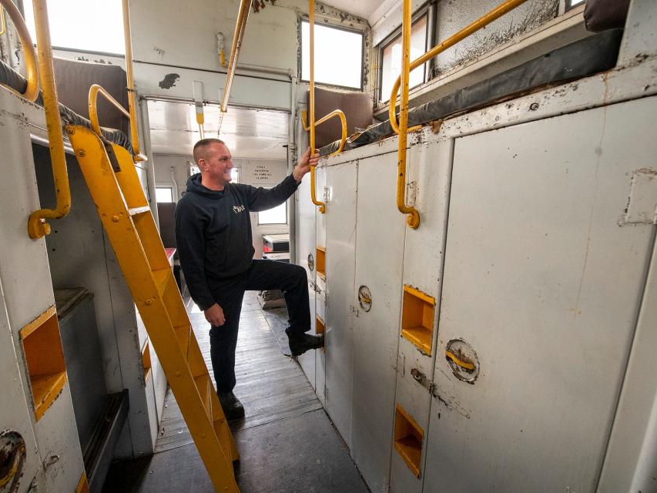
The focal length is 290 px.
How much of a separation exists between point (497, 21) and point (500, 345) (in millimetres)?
2719

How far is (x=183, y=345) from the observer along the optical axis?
1.68 metres

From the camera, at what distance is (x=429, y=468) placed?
57.6 inches

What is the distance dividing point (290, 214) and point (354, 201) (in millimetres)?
1895

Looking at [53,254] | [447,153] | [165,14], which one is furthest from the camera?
[165,14]

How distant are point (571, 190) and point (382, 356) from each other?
52.5 inches

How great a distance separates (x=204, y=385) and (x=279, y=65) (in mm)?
3292

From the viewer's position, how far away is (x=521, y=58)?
2.22 metres

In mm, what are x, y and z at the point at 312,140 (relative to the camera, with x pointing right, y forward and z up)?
(-125, 2199, 798)

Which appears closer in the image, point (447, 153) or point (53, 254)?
point (447, 153)

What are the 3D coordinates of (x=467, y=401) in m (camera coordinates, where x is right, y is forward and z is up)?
(0.58, 1.23, -0.65)

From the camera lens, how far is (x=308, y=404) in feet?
9.63

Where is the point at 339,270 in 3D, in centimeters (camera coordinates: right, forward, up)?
(8, 232, -19)

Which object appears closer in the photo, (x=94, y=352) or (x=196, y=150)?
(x=94, y=352)

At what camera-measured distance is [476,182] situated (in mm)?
1132

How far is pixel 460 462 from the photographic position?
1.27 metres

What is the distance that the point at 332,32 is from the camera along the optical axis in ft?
12.2

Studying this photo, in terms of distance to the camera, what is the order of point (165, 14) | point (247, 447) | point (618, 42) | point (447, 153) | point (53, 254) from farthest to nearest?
point (165, 14) → point (247, 447) → point (53, 254) → point (447, 153) → point (618, 42)

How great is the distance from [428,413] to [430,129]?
4.45 ft

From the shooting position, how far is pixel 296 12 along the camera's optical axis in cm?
333

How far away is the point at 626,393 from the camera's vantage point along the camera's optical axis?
2.50 ft

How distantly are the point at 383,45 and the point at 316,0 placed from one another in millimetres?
956

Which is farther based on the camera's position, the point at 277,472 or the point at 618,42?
the point at 277,472
